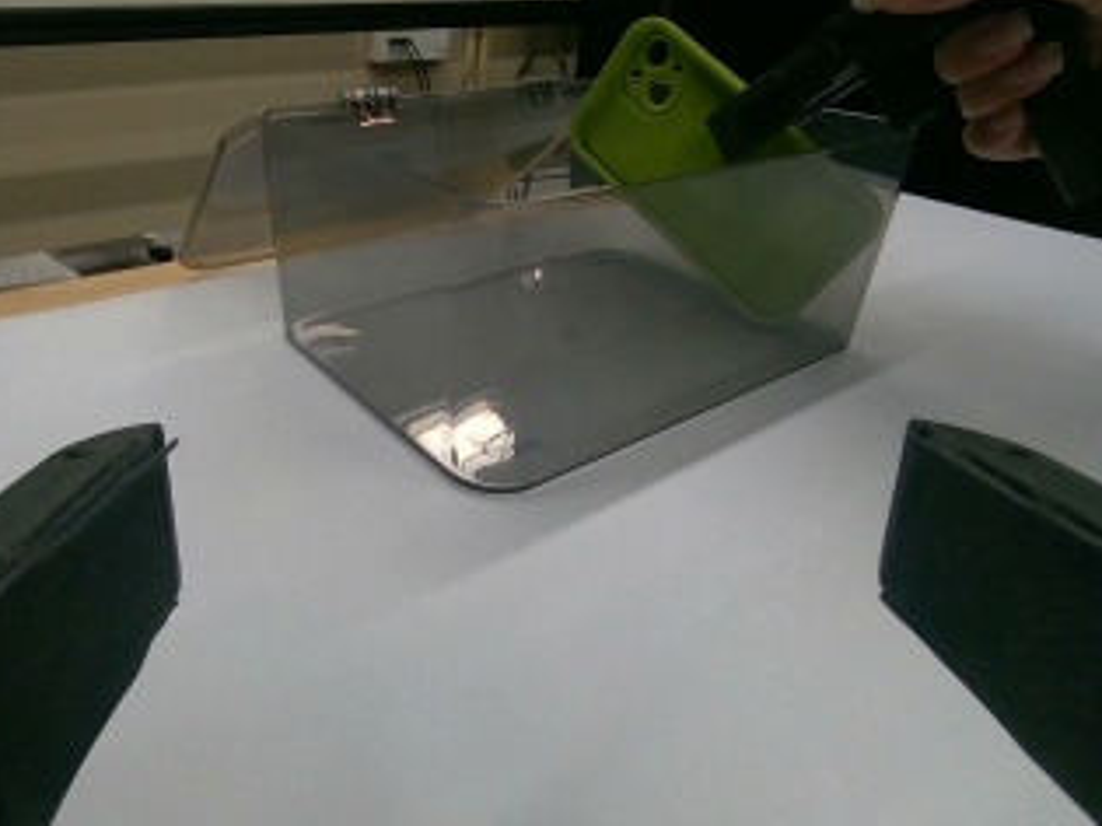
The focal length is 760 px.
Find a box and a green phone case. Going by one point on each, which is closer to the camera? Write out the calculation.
Box: pixel (523, 302), depth ≈ 21.6 cm
Green phone case: pixel (771, 222), depth ≈ 26.6 cm
Compare the depths: 21.6 < 26.6
Answer: box
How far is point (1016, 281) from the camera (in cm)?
42.9
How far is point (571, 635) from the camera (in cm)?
19.8
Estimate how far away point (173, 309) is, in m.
0.38
